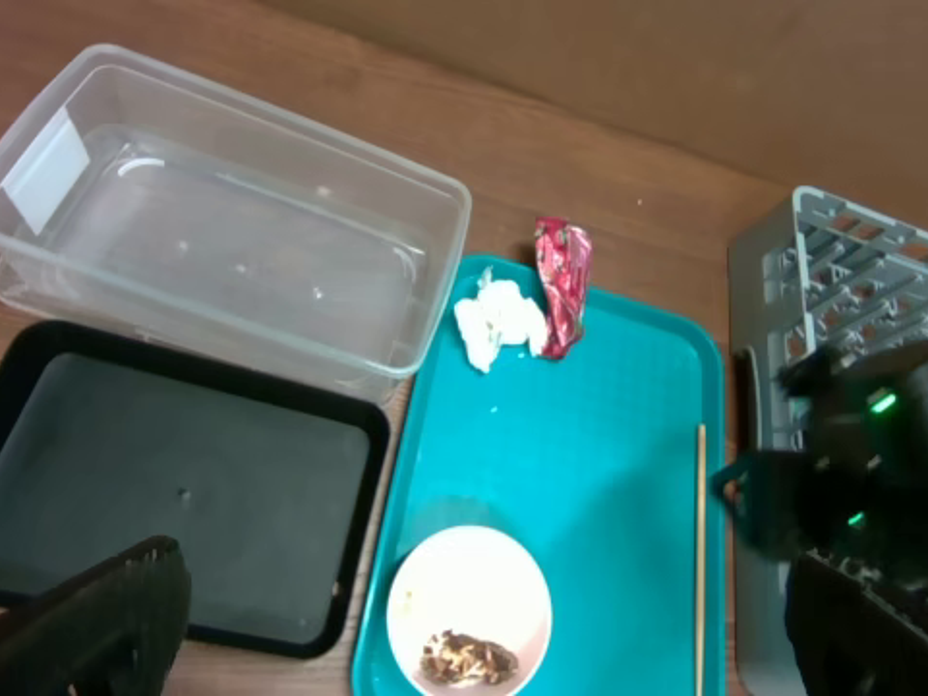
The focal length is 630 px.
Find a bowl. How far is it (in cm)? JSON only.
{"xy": [470, 588], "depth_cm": 48.1}
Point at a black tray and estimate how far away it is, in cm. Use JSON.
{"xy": [130, 441], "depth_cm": 45.9}
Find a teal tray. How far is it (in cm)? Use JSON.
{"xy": [548, 447], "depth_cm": 56.3}
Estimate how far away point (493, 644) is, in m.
0.461
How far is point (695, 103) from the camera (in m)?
0.714
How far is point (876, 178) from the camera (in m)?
0.781
